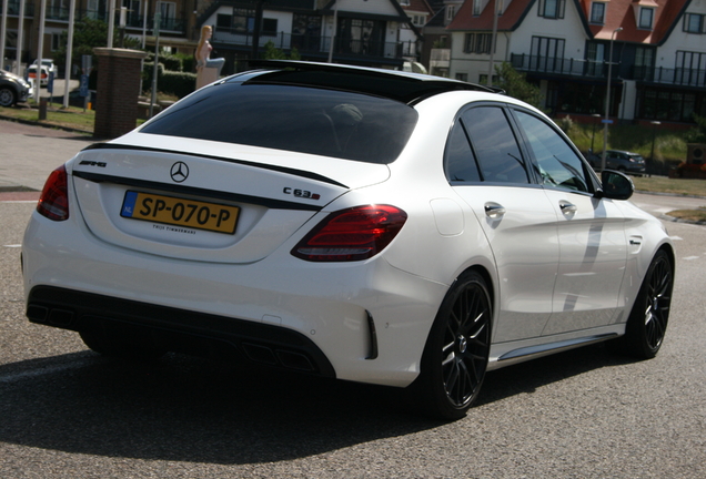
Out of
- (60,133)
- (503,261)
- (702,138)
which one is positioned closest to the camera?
(503,261)

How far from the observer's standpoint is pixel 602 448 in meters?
4.75

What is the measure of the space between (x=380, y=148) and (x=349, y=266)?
0.77 meters

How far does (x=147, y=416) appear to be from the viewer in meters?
4.51

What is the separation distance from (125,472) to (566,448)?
199 centimetres

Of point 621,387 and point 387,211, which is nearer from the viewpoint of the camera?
point 387,211

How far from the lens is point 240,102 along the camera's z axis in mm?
5148

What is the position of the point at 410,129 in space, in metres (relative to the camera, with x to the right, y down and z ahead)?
(0.26, -0.51, 4.85)

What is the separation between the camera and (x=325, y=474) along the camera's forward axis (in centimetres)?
395

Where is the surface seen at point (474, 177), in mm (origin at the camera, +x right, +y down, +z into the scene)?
(594, -301, 5145)

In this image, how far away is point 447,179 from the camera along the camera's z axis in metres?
4.87

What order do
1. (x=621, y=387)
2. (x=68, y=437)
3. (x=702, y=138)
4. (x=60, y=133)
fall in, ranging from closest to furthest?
(x=68, y=437)
(x=621, y=387)
(x=60, y=133)
(x=702, y=138)

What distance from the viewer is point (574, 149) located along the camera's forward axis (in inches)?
254

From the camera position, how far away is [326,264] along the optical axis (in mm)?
4121

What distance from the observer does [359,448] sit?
14.3 feet

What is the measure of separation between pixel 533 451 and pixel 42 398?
2172 mm

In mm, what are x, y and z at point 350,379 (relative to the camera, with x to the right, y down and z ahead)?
(-11, 570, 4277)

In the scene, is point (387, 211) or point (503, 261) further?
point (503, 261)

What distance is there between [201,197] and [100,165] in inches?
21.4

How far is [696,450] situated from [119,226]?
9.28 feet

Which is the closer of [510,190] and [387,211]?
[387,211]

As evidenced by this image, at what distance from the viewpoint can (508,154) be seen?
220 inches

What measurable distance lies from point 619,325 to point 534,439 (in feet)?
7.27
